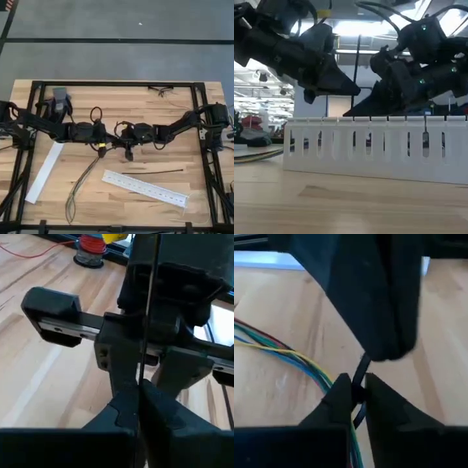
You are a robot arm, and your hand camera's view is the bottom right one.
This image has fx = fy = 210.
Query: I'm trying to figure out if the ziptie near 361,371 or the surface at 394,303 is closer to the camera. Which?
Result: the surface at 394,303
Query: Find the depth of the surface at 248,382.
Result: ~19.3 centimetres
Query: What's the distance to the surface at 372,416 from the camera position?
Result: ~8.5 centimetres
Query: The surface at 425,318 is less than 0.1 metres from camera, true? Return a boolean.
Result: false
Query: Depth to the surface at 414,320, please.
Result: ~5.4 centimetres
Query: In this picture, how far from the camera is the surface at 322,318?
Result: ~25.1 centimetres
